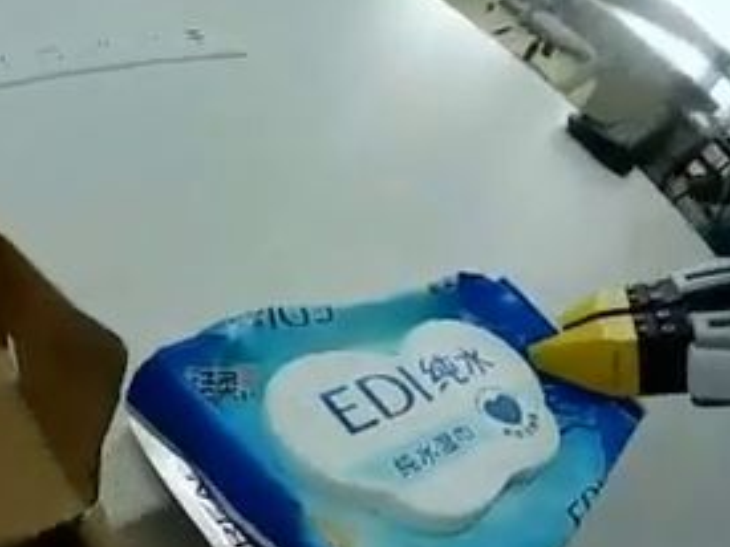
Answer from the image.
The camera is separated from the surface at (x=351, y=346) by 17.4 cm.
Given the surface at (x=237, y=458) and the surface at (x=595, y=219), the farther one from the lens is the surface at (x=595, y=219).
Measured in 3D, the distance from the surface at (x=351, y=346) to the surface at (x=102, y=91) is 28.2 cm.
The 3D distance between the surface at (x=107, y=94) and the surface at (x=136, y=38) comes to 9.1 cm.
